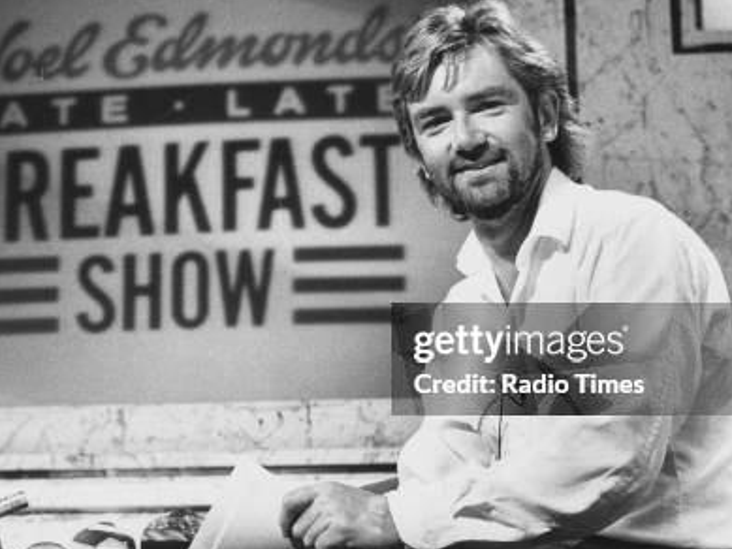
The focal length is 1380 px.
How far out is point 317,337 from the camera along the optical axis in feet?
10.2

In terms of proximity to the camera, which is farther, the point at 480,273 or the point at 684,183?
the point at 684,183

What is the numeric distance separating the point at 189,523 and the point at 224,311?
2.62 feet

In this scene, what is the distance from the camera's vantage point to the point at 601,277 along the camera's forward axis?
1.58m

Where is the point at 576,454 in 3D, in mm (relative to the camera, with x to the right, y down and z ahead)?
(209, 179, 1395)

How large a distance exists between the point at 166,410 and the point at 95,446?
0.18 m

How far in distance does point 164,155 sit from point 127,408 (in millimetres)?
593

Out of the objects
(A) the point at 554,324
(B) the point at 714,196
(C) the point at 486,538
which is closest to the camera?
(C) the point at 486,538

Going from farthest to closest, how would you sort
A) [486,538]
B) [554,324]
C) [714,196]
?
[714,196]
[554,324]
[486,538]

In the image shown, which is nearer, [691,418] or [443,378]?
[691,418]

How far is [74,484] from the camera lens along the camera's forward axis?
301cm

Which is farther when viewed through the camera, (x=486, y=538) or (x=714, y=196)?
(x=714, y=196)

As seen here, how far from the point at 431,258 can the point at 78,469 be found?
3.00 ft

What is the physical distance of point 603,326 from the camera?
161 centimetres

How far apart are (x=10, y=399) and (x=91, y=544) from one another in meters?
0.65

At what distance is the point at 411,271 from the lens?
3.12 m

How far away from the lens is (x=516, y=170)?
5.95 ft

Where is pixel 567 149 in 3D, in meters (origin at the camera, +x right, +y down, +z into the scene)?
(0.29, -0.18, 2.01)

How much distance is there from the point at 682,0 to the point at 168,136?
47.3 inches

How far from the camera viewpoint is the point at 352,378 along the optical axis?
3100 mm

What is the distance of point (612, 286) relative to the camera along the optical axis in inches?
61.5

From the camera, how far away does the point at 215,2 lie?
3.22 m

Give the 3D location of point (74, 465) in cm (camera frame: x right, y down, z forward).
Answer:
(-64, 42, 302)
